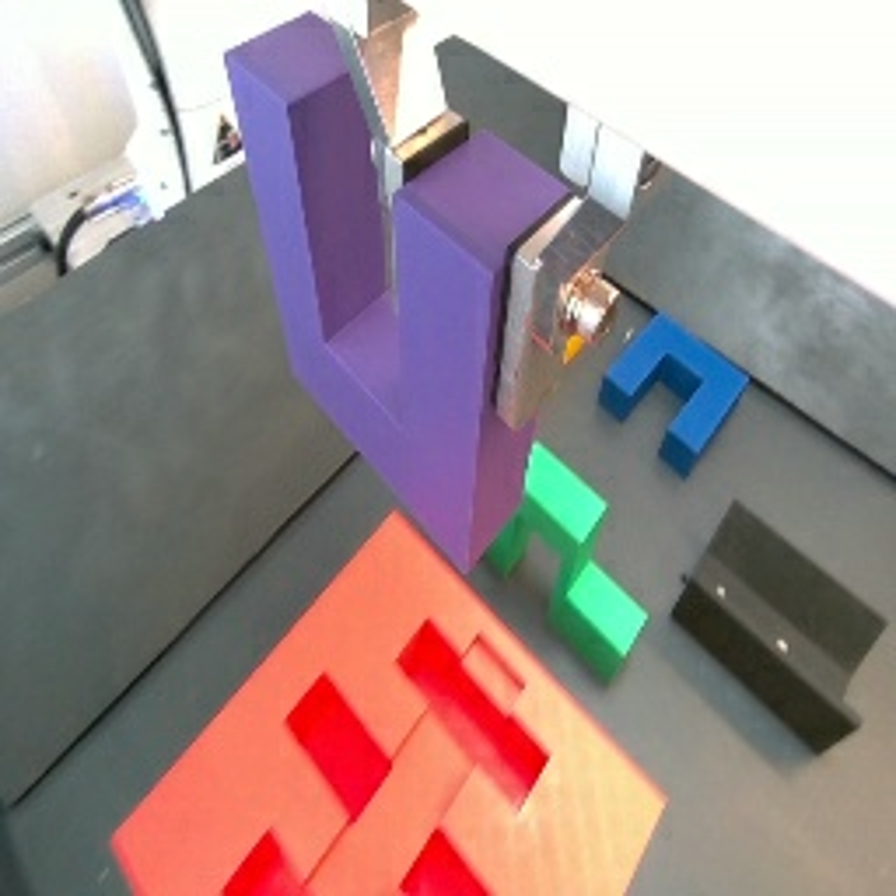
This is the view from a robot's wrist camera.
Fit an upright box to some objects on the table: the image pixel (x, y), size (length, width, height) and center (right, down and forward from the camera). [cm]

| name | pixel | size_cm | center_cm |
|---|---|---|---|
| green plastic block | [596, 617] | [5.6, 3.5, 4.5] | [10.9, 9.9, 40.9] |
| blue U-shaped block | [708, 386] | [10.4, 10.0, 3.0] | [21.5, -3.7, 53.1] |

